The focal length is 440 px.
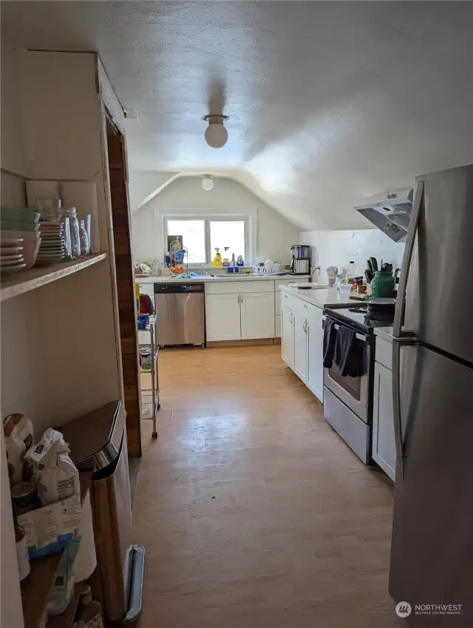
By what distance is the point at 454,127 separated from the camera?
198 centimetres

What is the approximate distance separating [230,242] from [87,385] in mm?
4319

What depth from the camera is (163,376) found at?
4473 mm

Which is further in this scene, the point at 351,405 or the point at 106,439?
the point at 351,405

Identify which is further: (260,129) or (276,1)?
(260,129)

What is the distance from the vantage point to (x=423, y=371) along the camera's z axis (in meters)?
1.41

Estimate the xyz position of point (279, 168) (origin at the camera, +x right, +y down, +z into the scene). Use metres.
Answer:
(0.39, -1.31, 3.96)

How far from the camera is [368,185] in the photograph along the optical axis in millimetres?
3131

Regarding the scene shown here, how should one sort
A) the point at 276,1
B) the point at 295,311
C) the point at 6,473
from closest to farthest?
the point at 6,473, the point at 276,1, the point at 295,311

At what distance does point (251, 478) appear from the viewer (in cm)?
262

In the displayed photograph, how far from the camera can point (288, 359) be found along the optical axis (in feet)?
14.5

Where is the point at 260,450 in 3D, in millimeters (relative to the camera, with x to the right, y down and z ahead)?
(161, 909, 2943)

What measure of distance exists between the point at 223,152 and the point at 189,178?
1946 millimetres

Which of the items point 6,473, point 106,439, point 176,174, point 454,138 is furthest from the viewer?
point 176,174

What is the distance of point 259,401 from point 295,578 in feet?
6.41

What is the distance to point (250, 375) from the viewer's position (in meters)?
4.44

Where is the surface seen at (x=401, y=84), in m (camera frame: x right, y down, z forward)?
(0.70, -0.98, 1.88)

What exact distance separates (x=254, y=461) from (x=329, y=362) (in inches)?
34.0

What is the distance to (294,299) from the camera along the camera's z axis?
4168mm

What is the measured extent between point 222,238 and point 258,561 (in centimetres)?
458

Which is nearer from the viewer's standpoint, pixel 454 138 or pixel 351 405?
pixel 454 138

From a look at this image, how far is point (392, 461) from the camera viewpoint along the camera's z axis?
2398 mm

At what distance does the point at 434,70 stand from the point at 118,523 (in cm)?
208
